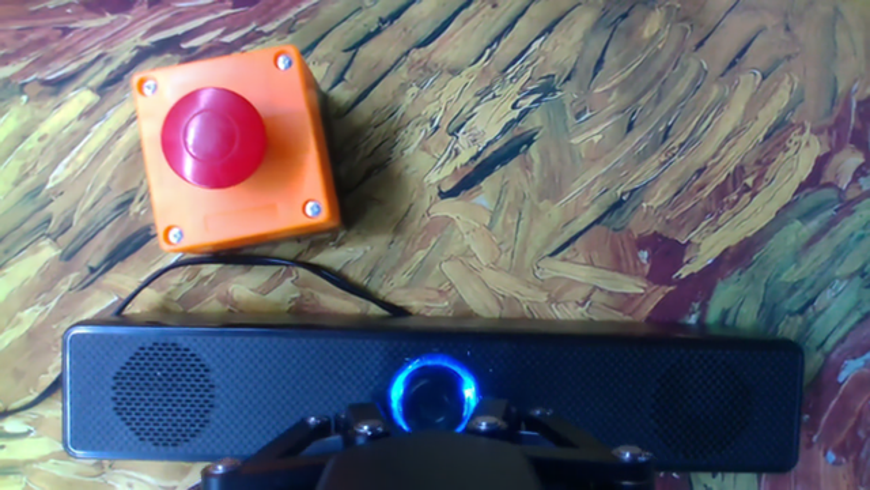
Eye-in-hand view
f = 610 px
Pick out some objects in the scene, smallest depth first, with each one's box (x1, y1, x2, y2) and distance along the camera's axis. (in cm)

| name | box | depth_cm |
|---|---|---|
| orange box red button | [132, 45, 341, 252] | 23.8 |
| black soundbar speaker | [63, 316, 803, 472] | 26.6 |

